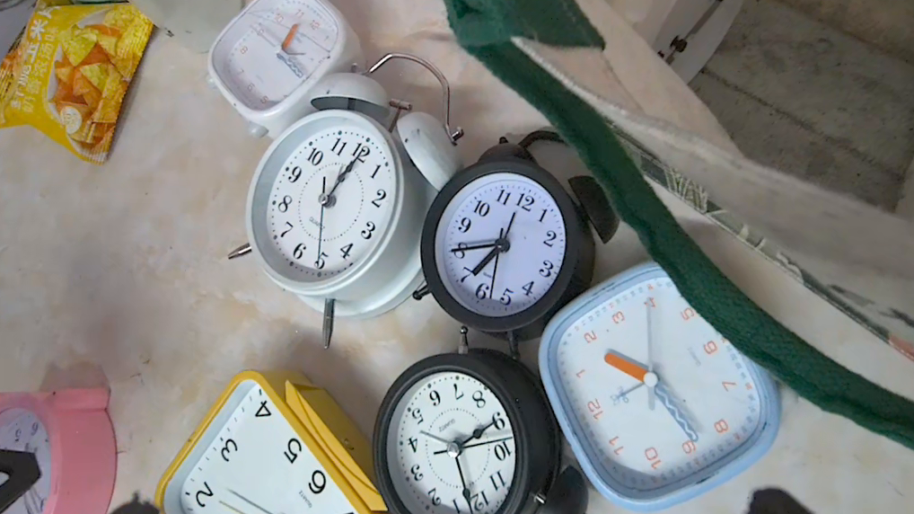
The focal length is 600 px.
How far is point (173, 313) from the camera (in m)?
0.431
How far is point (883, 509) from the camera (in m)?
0.259
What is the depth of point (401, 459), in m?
0.303
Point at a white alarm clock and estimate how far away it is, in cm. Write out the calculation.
Pixel: (286, 42)
Endpoints: (231, 103), (333, 7)
Span in the image = √((333 − 231)² + (103 − 7)²) = 140 px
Actual span ≈ 9.2 cm
Depth = focal length × actual span ÷ span in the image = 600 × 9.2 ÷ 140 = 39.4 cm
